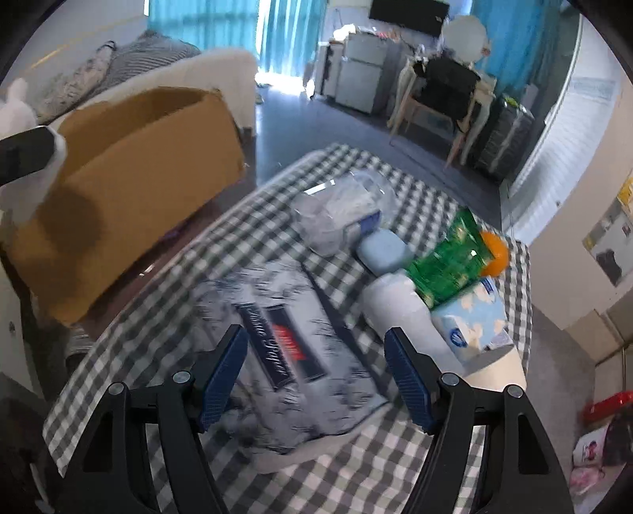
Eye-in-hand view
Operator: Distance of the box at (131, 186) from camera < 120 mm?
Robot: No
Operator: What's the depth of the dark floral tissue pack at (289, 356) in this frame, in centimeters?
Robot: 12.3 cm
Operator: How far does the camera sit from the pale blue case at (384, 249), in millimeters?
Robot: 223 mm
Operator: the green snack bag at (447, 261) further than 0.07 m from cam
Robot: Yes
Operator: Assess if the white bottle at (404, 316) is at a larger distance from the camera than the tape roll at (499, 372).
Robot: Yes
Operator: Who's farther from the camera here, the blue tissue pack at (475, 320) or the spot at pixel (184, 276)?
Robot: The spot at pixel (184, 276)
